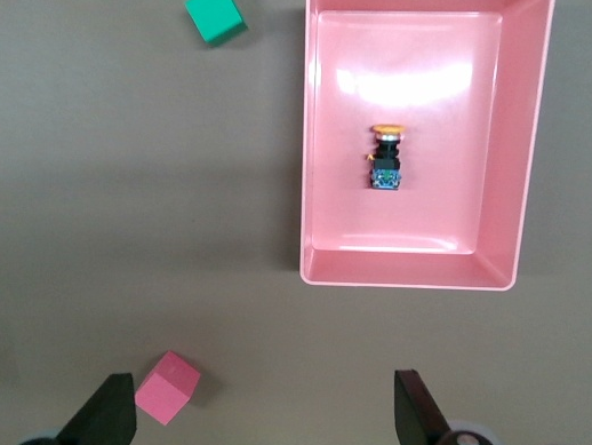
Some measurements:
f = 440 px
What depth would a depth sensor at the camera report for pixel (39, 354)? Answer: 66.2 cm
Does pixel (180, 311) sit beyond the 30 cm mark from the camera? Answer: Yes
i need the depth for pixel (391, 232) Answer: 58.4 cm
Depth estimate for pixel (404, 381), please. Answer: 14.1 cm
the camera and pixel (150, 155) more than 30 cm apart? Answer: Yes
